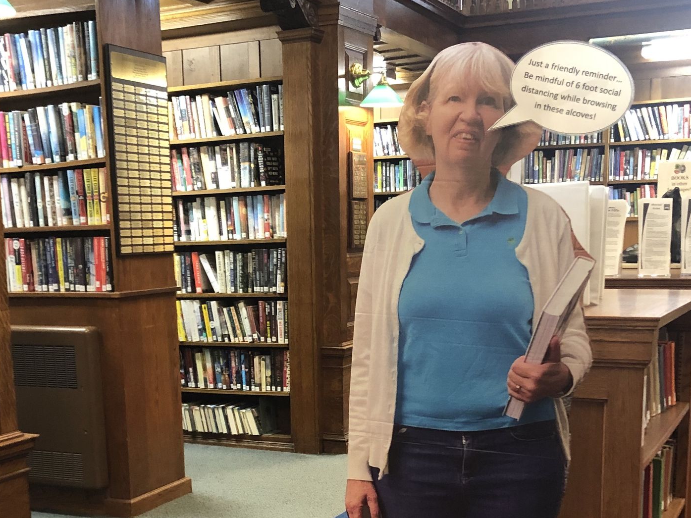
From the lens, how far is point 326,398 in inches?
153

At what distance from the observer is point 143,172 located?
3.10 meters

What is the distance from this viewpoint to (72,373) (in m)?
3.01

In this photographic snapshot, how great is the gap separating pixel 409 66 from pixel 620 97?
4675 millimetres

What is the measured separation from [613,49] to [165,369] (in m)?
4.00

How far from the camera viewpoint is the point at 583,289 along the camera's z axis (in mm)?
1079

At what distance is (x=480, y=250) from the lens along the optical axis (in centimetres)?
107

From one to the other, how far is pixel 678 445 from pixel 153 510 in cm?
217

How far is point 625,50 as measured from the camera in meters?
5.25

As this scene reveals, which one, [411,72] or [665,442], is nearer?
[665,442]

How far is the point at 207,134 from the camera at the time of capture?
4.02 metres

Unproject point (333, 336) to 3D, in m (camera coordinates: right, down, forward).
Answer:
(-0.07, 0.43, 3.83)

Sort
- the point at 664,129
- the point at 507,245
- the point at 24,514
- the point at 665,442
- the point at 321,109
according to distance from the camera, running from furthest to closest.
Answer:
the point at 664,129
the point at 321,109
the point at 24,514
the point at 665,442
the point at 507,245

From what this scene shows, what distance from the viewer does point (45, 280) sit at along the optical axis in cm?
322

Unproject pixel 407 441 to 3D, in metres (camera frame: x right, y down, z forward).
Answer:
(0.10, 0.29, 1.12)

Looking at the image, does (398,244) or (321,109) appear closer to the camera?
(398,244)

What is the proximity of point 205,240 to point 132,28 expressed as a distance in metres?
1.40

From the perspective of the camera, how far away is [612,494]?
146 cm

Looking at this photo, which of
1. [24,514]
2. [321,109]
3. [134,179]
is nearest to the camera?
[24,514]

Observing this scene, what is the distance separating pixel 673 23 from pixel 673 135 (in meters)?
0.86

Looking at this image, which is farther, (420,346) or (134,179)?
(134,179)

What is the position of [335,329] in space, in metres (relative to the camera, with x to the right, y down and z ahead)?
(-0.06, 0.39, 3.82)

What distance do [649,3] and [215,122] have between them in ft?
10.0
